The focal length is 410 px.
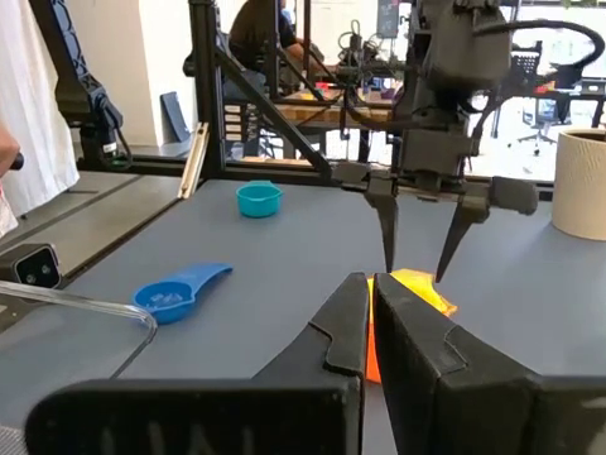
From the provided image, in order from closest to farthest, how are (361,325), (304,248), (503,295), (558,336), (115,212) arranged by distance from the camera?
(361,325), (558,336), (503,295), (304,248), (115,212)

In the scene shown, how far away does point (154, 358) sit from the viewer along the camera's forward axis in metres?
0.343

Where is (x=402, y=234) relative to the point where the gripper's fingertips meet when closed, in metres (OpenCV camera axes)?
(0.121, -0.010, 0.477)

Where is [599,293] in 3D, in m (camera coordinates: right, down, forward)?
(0.328, 0.074, 0.431)

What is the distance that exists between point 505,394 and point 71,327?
0.415 meters

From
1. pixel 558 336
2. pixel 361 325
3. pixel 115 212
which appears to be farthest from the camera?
pixel 115 212

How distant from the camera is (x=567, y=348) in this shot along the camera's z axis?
1.131 ft

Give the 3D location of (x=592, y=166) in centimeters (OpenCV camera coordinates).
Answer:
(39.6, -8.4, 53.5)

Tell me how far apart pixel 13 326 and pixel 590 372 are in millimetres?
495

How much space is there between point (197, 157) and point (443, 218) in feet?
1.413

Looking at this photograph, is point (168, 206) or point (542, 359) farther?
point (168, 206)

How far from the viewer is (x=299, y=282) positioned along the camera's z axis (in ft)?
1.500

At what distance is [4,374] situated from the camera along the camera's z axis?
330 mm

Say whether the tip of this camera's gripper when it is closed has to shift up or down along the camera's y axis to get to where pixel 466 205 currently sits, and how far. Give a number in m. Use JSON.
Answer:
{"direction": "up", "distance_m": 0.039}

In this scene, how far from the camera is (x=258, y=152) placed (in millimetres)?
920

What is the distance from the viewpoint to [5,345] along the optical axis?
1.188 ft

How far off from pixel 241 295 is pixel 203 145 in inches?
16.09

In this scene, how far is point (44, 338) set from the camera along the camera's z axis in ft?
1.217

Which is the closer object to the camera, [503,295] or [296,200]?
[503,295]

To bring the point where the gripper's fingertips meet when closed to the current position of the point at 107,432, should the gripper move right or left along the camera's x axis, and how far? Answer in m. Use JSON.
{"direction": "left", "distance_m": 0.038}

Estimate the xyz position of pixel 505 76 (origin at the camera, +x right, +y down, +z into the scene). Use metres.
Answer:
(0.144, -0.108, 0.285)

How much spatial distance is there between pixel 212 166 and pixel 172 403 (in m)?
0.801

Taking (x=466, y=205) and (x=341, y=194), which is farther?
(x=341, y=194)

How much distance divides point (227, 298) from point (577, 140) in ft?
1.674

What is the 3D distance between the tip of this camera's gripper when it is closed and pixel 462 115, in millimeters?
256

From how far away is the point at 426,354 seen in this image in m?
0.066

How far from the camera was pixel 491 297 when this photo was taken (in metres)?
0.423
